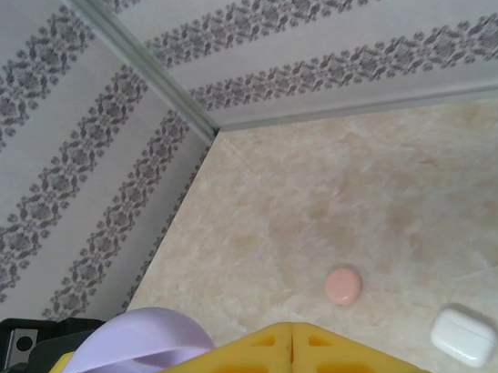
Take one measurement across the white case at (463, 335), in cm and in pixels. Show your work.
Physical span ≈ 4.8 cm
Edges: (452, 357), (475, 315)
Span in pixels = √((475 - 452)² + (357 - 315)²) = 48 px
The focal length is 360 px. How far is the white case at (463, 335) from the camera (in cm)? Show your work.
Depth = focal length × physical span / span in pixels = 360 × 4.8 / 48 = 36.0 cm
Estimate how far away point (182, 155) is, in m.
0.863
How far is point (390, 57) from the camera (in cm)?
56.5
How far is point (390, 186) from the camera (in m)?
0.525
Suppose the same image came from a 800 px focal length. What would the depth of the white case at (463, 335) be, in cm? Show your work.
Depth = focal length × physical span / span in pixels = 800 × 4.8 / 48 = 80.0 cm
